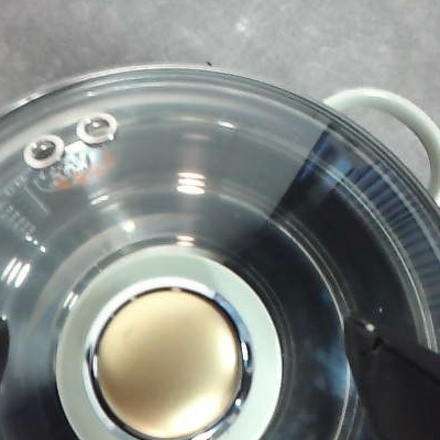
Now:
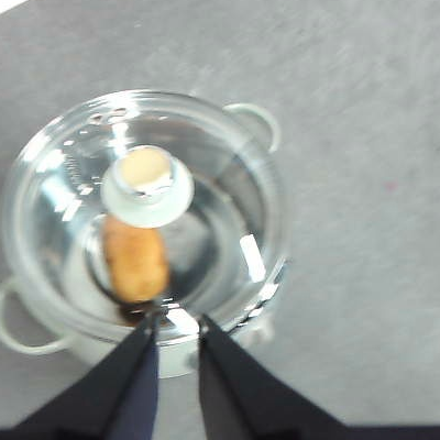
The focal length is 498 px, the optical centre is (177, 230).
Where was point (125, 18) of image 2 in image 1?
out of view
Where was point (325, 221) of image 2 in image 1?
out of view
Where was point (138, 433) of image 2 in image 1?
on the gripper
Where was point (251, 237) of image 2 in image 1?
hidden
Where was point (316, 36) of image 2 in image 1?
out of view
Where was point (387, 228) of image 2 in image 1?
out of view
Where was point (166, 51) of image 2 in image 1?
out of view
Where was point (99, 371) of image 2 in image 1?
on the gripper
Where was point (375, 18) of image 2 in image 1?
out of view
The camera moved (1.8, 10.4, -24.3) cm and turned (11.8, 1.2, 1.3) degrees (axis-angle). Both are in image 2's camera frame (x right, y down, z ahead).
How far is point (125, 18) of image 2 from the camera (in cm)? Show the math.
In image 1: out of view, so can't triangulate
Depth by eye ≈ 71.2 cm
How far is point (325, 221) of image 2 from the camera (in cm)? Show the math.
In image 1: out of view, so can't triangulate
Depth by eye ≈ 57.4 cm
